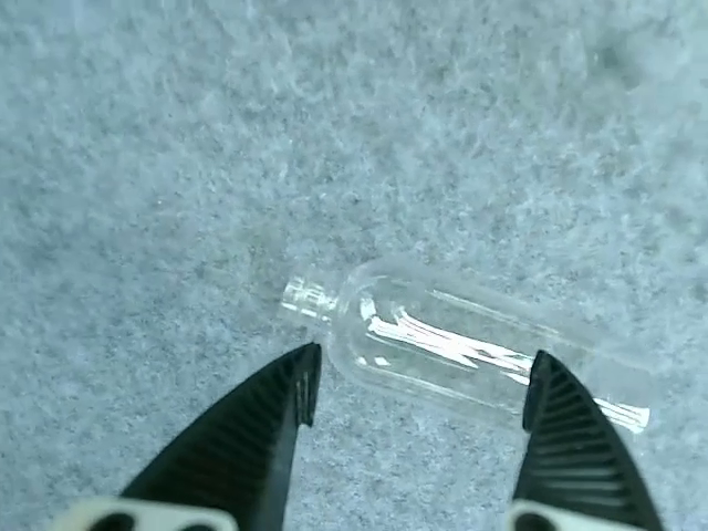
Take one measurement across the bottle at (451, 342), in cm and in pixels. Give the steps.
Actual size ~ 13.8 cm
Endpoints: (283, 293), (647, 400)
Size in the image = sqrt((647 - 283)**2 + (400 - 293)**2) = 379 px
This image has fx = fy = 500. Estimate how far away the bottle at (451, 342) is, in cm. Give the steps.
Distance from the camera = focal length * actual size / size in the image = 500 * 13.8 / 379 = 18.2 cm
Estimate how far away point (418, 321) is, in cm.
17.1
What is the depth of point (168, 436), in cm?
19.6
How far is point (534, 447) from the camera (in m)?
0.092
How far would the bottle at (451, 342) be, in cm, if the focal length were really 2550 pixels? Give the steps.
Distance from the camera = focal length * actual size / size in the image = 2550 * 13.8 / 379 = 92.8 cm
